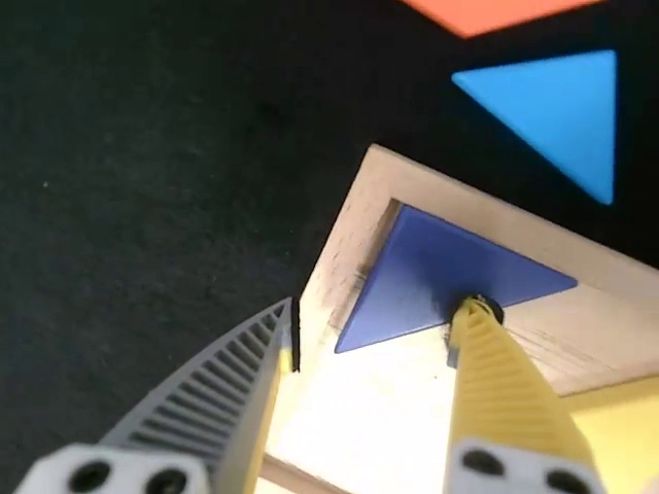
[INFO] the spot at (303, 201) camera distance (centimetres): 11.3
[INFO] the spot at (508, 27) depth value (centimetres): 9.4
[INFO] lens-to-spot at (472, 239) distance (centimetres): 11.1
